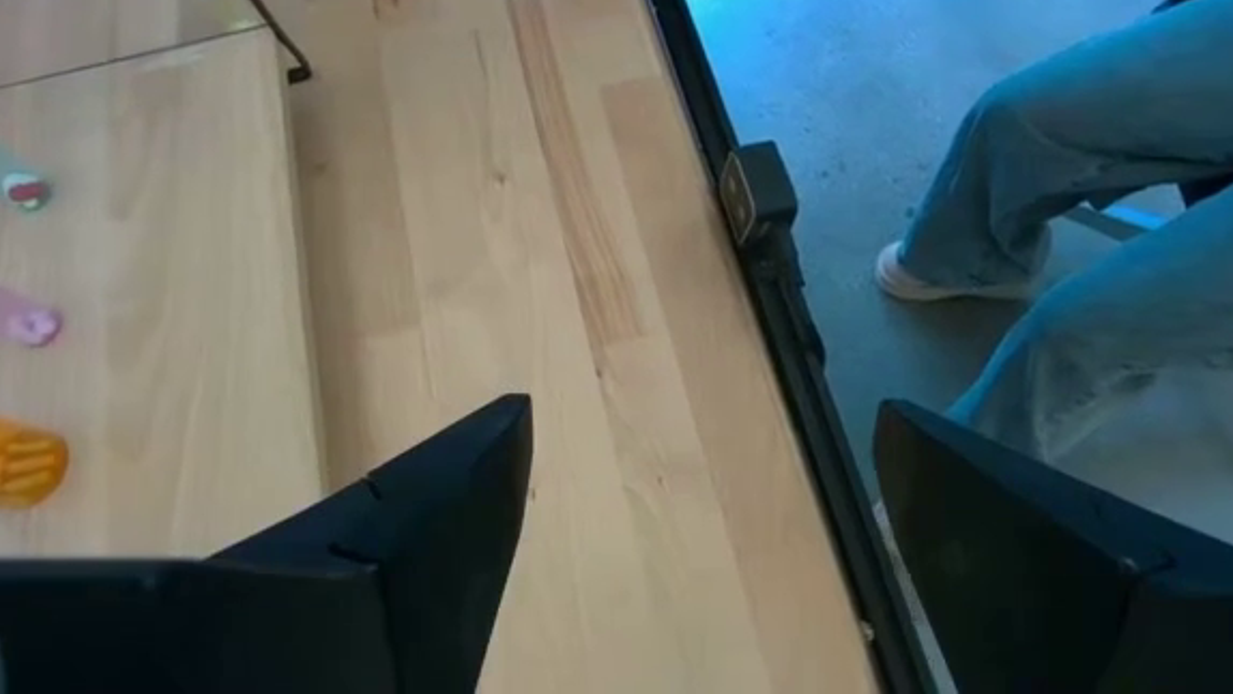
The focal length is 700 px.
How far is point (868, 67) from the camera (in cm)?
144.4
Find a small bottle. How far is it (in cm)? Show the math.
Pixel: (7, 458)
Endpoints: (8, 420), (8, 505)
Apparent size = 505 - 420 = 85 px
Actual size ~ 4.0 cm
Distance from the camera = focal length * actual size / apparent size = 700 * 4.0 / 85 = 32.9 cm
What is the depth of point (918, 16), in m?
1.50
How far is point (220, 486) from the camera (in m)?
0.34
